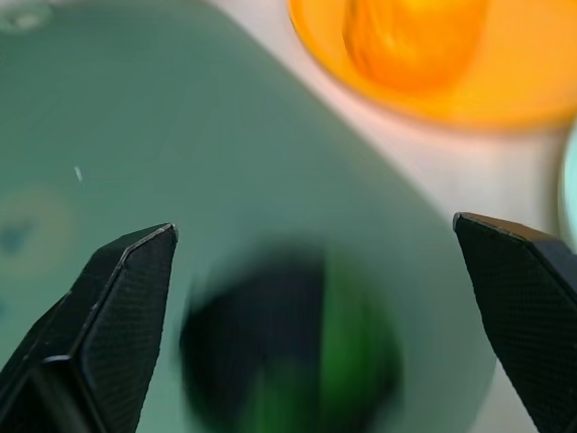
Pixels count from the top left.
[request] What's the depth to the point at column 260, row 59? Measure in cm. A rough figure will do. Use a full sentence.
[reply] The estimated depth of the point at column 260, row 59 from the camera is 24 cm.
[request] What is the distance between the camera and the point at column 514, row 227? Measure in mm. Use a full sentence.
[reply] The point at column 514, row 227 appears at a camera distance of 86 mm.
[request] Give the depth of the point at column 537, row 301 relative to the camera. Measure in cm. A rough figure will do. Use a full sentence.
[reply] In this image, the depth of the point at column 537, row 301 is roughly 7 cm.
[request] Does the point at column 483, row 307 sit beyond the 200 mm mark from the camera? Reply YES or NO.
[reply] NO
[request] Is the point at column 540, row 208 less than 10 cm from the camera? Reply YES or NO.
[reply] NO
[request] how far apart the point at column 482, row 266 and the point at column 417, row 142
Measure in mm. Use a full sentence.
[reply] Measured point to point, the point at column 482, row 266 and the point at column 417, row 142 are 132 mm apart.
